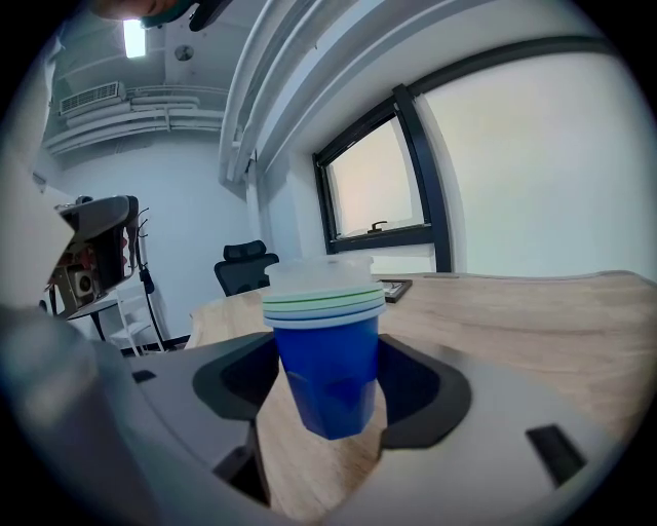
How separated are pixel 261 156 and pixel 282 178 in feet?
1.68

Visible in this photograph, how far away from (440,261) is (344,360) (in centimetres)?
82.2

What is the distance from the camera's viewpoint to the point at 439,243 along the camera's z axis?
661 millimetres

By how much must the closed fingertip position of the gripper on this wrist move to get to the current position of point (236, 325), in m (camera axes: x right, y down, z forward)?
(-0.231, 0.121, 0.246)

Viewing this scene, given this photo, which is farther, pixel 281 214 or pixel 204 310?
pixel 281 214

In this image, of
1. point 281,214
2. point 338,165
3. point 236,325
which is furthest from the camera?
point 281,214

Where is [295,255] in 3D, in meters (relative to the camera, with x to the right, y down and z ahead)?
(-0.289, -0.030, 1.351)

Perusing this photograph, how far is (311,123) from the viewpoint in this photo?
89.3cm

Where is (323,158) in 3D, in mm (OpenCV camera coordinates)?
(-34, -890, 1237)

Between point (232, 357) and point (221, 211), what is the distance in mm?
2271

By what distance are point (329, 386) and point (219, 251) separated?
218.3 centimetres

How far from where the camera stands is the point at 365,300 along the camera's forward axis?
0.07m

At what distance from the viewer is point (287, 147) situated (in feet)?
3.90

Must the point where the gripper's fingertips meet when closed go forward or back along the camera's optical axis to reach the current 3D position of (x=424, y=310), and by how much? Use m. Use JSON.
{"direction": "forward", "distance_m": 0.169}

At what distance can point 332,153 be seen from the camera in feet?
3.80

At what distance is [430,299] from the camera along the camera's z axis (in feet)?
1.04

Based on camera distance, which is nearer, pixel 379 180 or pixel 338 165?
pixel 379 180

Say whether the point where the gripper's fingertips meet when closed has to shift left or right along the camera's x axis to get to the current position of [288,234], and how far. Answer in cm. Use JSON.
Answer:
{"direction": "left", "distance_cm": 35.1}

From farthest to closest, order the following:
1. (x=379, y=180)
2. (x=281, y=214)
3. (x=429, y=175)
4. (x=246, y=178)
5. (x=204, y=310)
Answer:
1. (x=246, y=178)
2. (x=281, y=214)
3. (x=379, y=180)
4. (x=429, y=175)
5. (x=204, y=310)

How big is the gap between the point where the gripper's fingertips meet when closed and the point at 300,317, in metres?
0.05

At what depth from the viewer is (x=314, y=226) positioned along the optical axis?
1.31 m

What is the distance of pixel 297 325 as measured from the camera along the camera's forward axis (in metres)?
0.06

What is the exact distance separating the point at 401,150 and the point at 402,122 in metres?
0.17

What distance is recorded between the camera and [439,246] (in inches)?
26.06

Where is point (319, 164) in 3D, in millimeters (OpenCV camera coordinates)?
(-72, -858, 1289)

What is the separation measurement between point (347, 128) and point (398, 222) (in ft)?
2.70

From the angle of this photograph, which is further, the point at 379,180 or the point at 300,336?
the point at 379,180
